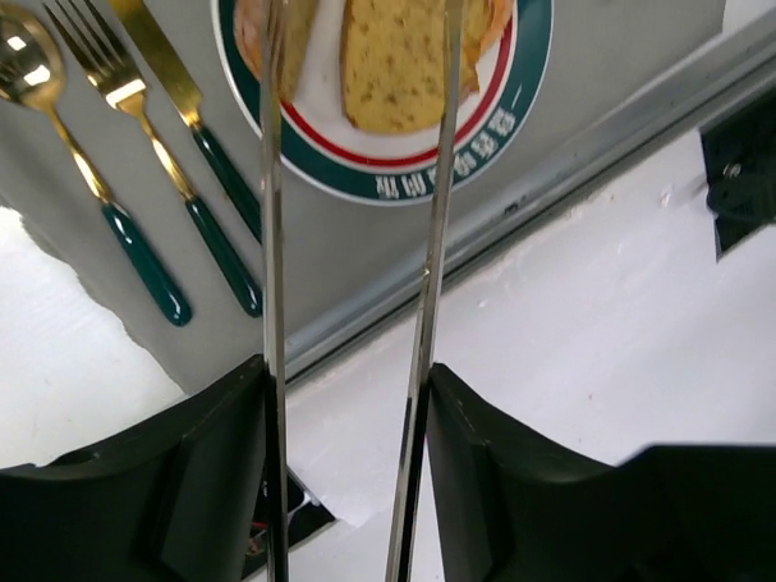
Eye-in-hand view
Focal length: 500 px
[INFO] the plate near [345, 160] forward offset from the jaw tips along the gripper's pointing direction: 177 millimetres.
